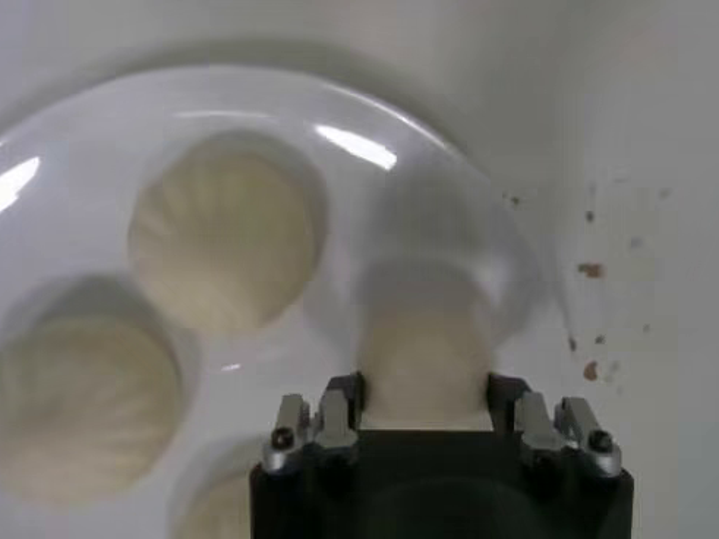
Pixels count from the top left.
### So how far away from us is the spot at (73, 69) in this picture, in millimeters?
249 mm

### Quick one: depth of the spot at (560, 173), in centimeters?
26.5 cm

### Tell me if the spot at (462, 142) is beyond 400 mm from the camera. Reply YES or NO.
NO

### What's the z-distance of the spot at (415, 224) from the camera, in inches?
9.8 in

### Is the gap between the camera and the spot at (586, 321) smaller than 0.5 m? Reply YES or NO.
YES

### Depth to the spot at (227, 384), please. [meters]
0.256 m

